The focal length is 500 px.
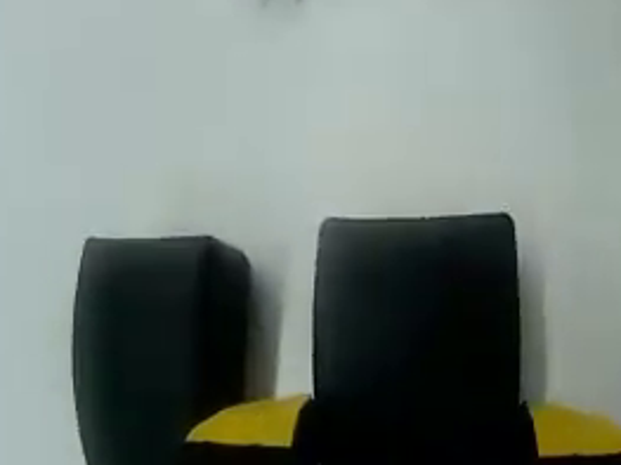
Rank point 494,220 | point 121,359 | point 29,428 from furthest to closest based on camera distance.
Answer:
point 29,428, point 121,359, point 494,220

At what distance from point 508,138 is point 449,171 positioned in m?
0.023

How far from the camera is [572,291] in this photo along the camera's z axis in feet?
0.429

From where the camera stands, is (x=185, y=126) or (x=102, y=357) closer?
(x=102, y=357)

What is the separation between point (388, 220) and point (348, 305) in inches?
0.86

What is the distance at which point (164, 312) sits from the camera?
0.131 metres

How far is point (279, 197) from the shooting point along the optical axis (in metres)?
0.168

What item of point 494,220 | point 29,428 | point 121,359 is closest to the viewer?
point 494,220

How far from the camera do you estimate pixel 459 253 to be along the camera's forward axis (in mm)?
107

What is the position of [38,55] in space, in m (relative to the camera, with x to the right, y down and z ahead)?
(-0.160, -0.092, 0.245)

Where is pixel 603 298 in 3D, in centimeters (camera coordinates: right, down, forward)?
(8.3, 2.2, 12.7)

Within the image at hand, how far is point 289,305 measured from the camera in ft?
0.504

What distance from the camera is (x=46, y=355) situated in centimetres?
17.3

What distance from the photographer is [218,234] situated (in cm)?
16.9

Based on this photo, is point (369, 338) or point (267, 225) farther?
point (267, 225)

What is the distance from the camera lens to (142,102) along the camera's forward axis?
0.667 ft

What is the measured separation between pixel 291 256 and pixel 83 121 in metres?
0.124

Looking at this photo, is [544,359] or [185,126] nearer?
[544,359]

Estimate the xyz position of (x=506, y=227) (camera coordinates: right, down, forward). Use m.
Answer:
(0.043, 0.000, 0.105)

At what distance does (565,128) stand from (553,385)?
0.276 feet

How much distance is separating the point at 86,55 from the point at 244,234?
0.144 meters

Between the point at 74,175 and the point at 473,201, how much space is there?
161mm

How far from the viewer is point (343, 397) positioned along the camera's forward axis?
0.348 ft
